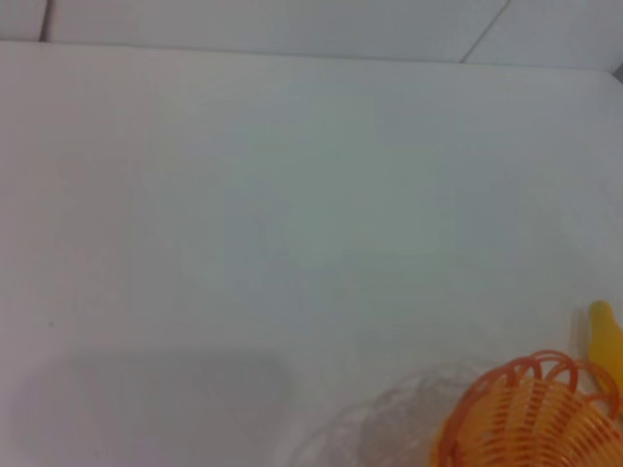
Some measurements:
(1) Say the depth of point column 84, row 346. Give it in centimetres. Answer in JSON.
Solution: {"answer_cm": 23.7}
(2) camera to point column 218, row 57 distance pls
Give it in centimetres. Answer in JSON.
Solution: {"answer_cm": 40.9}
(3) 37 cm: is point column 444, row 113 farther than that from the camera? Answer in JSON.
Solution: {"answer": true}
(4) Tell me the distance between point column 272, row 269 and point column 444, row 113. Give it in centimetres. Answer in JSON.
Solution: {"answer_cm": 27.8}
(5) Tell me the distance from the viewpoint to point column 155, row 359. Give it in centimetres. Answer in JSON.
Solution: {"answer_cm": 24.8}
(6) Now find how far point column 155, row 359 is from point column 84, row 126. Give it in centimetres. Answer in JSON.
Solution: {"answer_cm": 13.6}
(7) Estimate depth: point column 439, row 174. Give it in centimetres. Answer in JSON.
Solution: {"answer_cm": 44.8}
